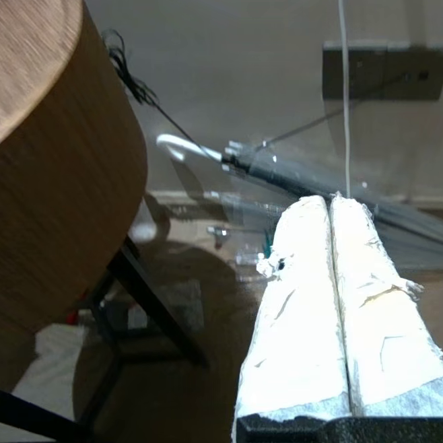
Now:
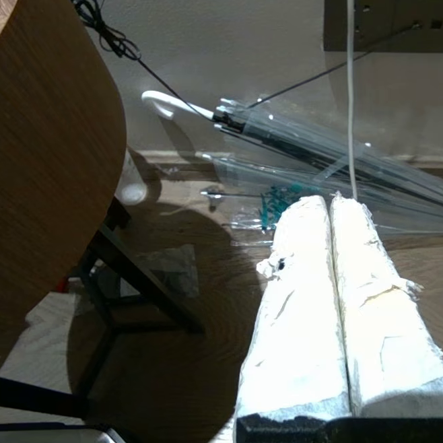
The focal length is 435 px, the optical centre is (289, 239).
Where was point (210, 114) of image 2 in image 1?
[219, 156]
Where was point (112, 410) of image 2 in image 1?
[116, 440]
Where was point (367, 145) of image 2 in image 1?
[364, 185]
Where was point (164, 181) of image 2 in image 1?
[173, 221]
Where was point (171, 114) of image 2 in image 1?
[182, 157]
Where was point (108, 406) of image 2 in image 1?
[112, 437]
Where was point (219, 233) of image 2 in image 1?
[224, 270]
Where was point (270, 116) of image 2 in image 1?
[274, 158]
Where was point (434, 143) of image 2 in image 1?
[427, 184]
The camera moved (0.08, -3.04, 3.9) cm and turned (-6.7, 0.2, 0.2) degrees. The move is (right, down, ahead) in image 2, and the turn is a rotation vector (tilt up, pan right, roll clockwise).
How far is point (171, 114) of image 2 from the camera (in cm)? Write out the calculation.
Same point in image 1: (182, 157)
Lens distortion: small
Corrected for the turn = (182, 157) rotated by (6.7, -0.2, -0.2) degrees = (177, 103)
Parallax in y = 103 - 114 = -11 px
Pixels from centre = 103 - 239 = -136 px
Depth = (focal length * move down - pixels from centre * move ahead) / parallax = (435 * (-3.04) - (-136) * 3.9) / (-11) = (-1322.4 - (-530.4)) / (-11) = -792 / (-11) = 72.0 cm
